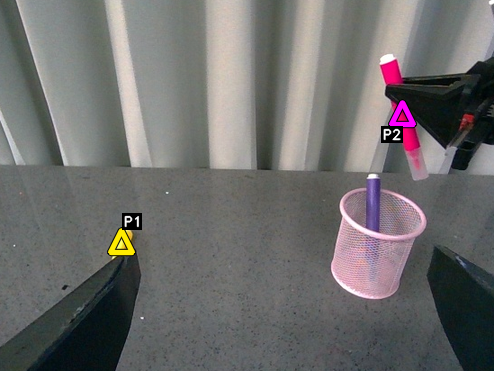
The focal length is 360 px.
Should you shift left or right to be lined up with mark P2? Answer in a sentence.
Horizontally, mark P2 is offset from the gripper to the right.

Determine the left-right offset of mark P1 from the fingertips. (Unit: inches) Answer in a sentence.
Relative to the jaws, the side-to-side position of mark P1 is 6.7 inches left.

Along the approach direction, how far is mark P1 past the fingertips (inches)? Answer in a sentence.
Projected onto the approach axis, the distance from the fingertips to mark P1 comes to 11.3 inches.

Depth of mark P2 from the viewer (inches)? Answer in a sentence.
The estimated depth of mark P2 from the camera is 12.6 inches.

